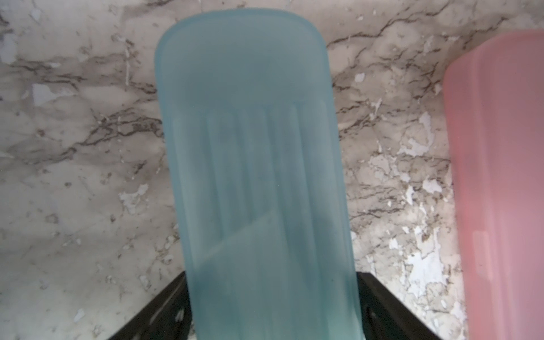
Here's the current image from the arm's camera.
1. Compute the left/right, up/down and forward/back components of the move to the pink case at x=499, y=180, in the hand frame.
right by 0.113 meters, up by 0.042 meters, forward by 0.021 meters
